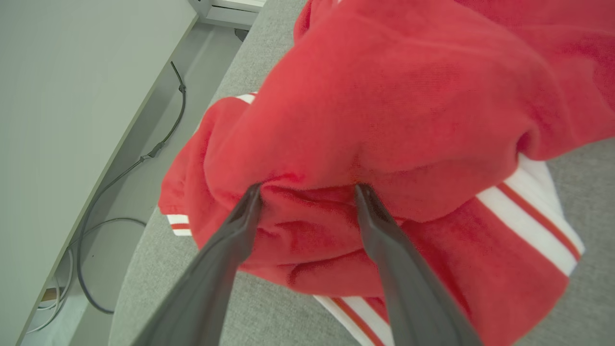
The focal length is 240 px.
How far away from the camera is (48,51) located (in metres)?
0.362

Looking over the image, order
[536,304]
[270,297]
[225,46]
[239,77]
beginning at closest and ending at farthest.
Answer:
1. [536,304]
2. [270,297]
3. [239,77]
4. [225,46]

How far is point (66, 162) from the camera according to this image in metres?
0.444

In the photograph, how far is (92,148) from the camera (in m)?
0.475

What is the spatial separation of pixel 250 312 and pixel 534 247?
5.20 inches

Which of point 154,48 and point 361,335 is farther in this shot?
point 154,48

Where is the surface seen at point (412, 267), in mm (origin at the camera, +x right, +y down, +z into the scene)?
(28, 27, 62)

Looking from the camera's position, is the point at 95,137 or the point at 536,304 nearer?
the point at 536,304

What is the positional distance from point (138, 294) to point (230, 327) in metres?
0.081

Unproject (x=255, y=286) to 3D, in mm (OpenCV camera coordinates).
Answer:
(-27, 64, 124)

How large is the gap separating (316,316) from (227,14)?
0.713 meters

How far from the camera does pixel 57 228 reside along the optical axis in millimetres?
463

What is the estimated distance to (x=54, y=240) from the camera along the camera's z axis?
0.459 metres

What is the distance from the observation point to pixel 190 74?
0.681m

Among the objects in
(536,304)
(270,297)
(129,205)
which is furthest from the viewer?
(129,205)

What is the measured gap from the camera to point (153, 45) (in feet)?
1.663

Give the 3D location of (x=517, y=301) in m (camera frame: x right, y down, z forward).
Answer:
(0.082, 0.052, 0.087)

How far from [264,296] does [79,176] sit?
57.5 cm

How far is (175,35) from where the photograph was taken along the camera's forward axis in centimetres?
53.8

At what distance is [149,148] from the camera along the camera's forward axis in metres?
0.633

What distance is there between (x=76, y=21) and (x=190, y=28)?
9.46 inches

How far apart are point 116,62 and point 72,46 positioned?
74mm

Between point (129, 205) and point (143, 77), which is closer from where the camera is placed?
point (143, 77)
